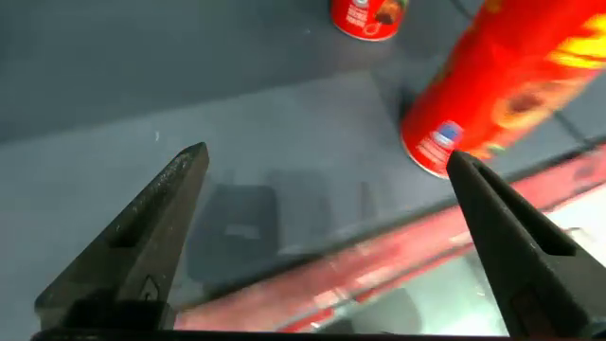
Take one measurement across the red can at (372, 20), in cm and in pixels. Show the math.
Real size ~ 5.9 cm
Opposite edges: (333, 20), (401, 20)
Size in pixels = 401 - 333 = 68 px
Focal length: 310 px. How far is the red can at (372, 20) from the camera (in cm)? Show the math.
Depth = focal length * real size / size in pixels = 310 * 5.9 / 68 = 26.9 cm
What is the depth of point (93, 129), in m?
0.21
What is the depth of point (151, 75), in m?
0.23
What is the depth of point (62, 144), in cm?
19.9
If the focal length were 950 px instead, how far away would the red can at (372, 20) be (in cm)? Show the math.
Depth = focal length * real size / size in pixels = 950 * 5.9 / 68 = 82.4 cm
